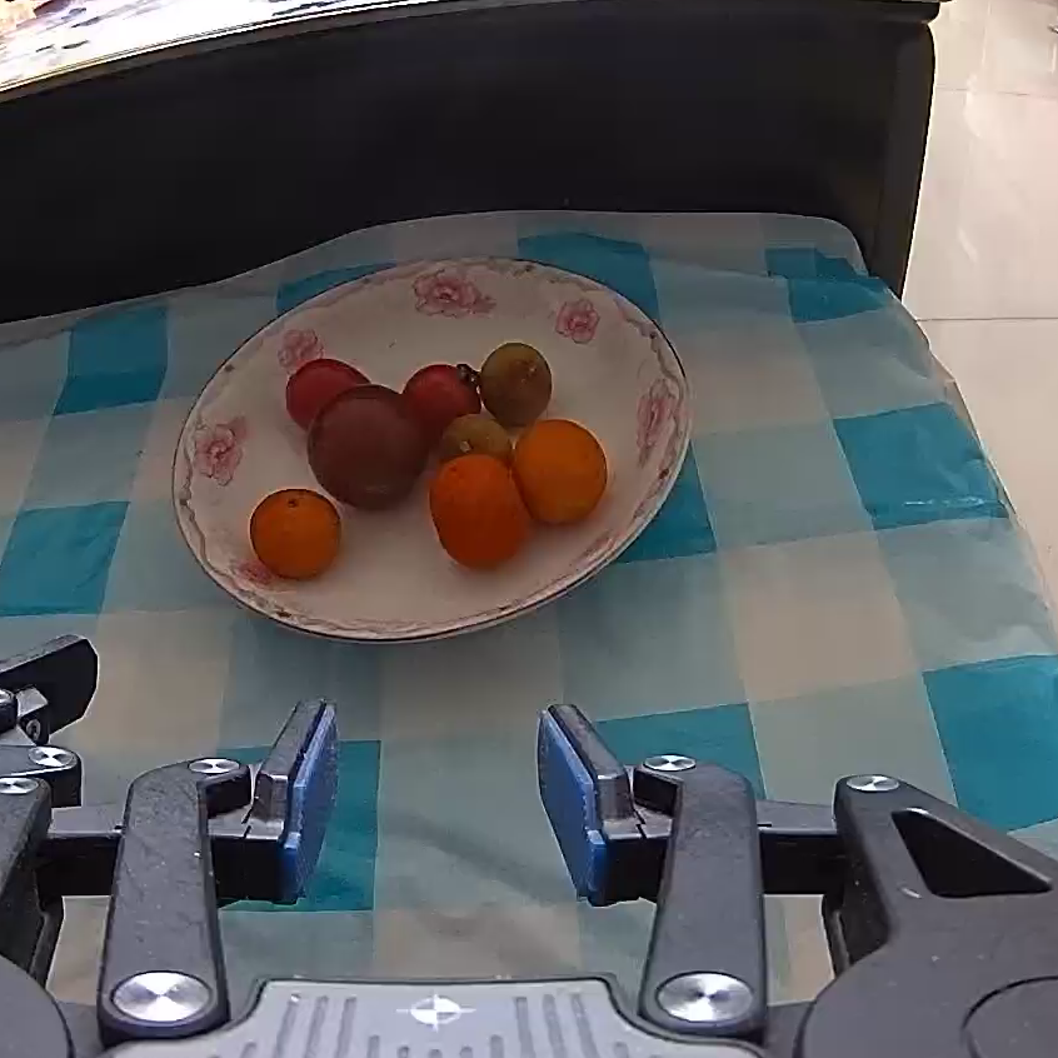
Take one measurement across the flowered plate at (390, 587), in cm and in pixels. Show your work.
Physical span: about 18.0 cm
Opposite edges: (183, 532), (680, 366)
Apparent span = sqrt((680 - 183)^2 + (532 - 366)^2) = 524 px
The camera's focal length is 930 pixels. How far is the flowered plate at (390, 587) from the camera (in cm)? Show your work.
Distance from the camera = focal length * physical span / apparent span = 930 * 18.0 / 524 = 31.9 cm
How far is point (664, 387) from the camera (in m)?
0.310
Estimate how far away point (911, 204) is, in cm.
37.0
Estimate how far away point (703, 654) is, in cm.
27.5
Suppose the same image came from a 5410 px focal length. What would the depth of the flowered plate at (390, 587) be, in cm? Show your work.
Distance from the camera = focal length * physical span / apparent span = 5410 * 18.0 / 524 = 185.8 cm
